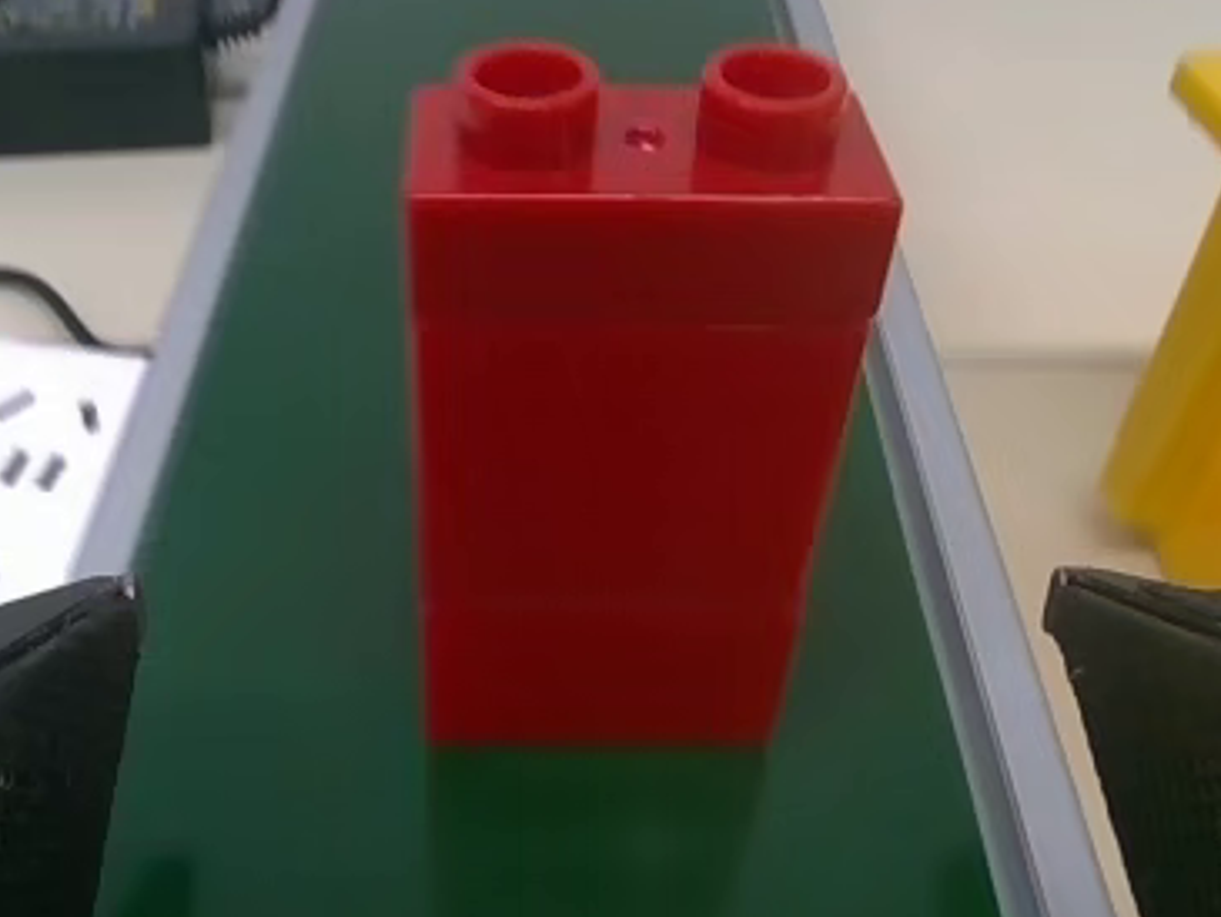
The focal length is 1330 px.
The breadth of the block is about 3.1 centimeters.
